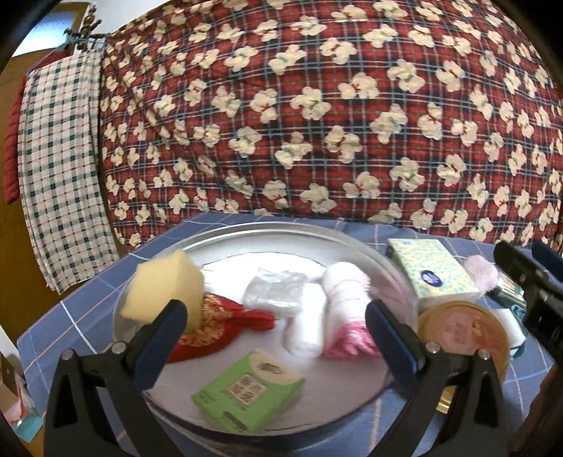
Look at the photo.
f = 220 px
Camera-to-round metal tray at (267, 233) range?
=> 30.2 cm.
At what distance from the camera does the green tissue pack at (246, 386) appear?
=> 11.9 cm.
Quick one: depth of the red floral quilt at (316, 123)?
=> 36.7 cm.
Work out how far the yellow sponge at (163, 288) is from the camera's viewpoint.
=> 15.3 cm.
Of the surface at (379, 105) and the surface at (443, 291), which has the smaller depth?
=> The surface at (443, 291).
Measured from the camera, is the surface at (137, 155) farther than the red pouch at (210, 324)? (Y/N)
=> Y.
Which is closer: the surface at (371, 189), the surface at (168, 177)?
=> The surface at (371, 189).
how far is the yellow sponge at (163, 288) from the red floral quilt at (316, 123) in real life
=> 38.1 cm.
